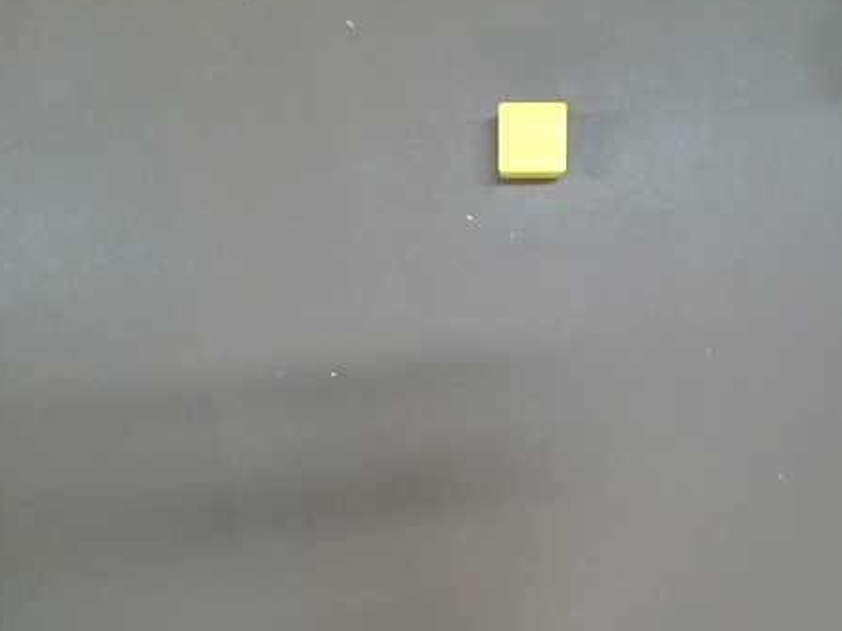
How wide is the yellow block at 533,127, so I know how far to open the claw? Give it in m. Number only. 0.049
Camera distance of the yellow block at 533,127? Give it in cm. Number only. 52.2
